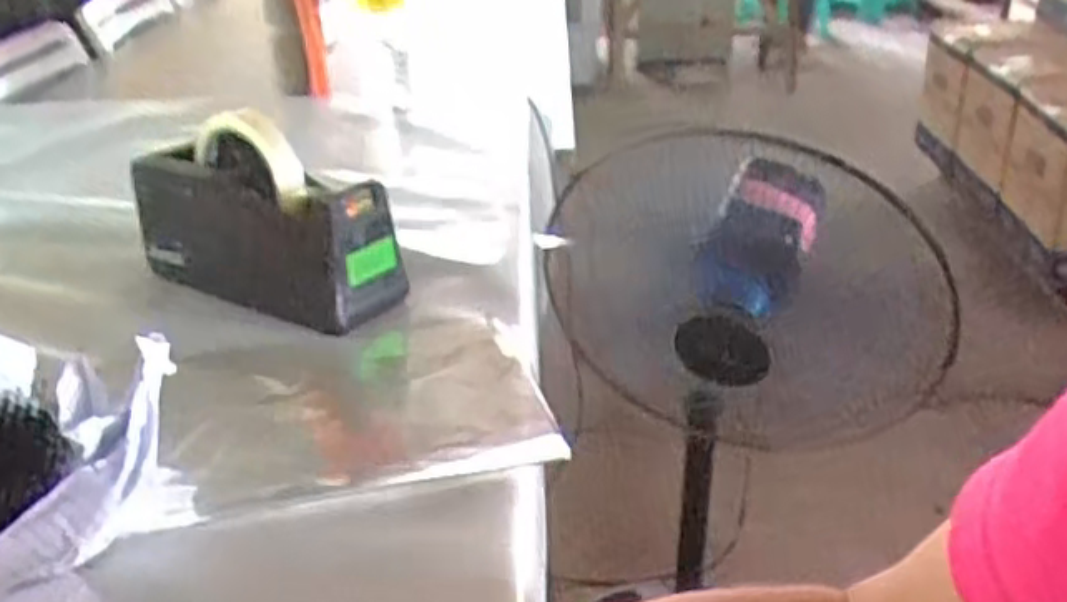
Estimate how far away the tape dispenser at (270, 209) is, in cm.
73.3
